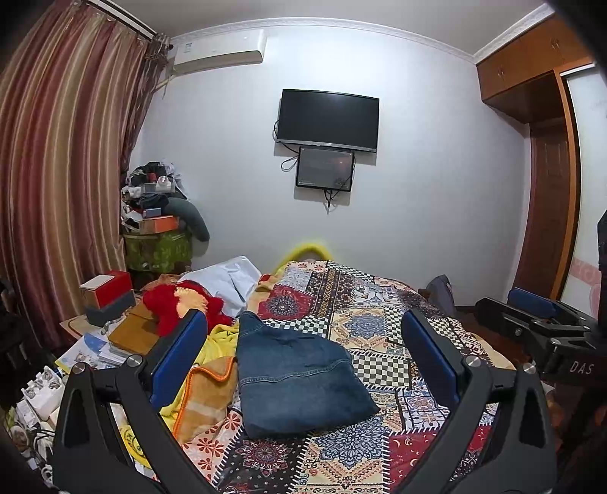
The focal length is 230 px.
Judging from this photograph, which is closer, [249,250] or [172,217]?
[172,217]

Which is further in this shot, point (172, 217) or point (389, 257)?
point (389, 257)

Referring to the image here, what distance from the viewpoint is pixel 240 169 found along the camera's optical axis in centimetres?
173.3

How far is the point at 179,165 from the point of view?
1.742m

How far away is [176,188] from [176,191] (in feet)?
0.120

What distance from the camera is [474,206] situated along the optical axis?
1652 millimetres

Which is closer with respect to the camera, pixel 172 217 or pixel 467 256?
pixel 172 217

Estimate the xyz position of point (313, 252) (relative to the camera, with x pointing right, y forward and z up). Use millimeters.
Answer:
(73, 1816, -63)

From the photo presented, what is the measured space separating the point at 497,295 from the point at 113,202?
3.652m

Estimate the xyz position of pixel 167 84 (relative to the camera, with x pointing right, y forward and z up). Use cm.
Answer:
(-132.3, 157.2, 155.3)

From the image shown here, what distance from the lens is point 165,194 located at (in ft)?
4.933

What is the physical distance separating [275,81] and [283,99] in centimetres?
23.2

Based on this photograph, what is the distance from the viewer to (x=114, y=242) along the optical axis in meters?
1.310

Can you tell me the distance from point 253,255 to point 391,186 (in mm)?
1238

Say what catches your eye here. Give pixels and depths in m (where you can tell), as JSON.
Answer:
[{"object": "wall TV", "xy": [327, 119], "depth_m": 1.548}, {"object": "patchwork bedspread", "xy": [379, 315], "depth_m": 0.709}, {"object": "wooden wardrobe", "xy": [538, 113]}, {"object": "white pillow", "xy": [227, 281], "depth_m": 1.062}, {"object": "cluttered bedside table", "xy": [106, 334]}, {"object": "red plush toy", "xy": [178, 304], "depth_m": 0.656}]

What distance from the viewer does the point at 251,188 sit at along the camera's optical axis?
176.3cm

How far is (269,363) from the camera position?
0.452m

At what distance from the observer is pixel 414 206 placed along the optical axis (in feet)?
5.585
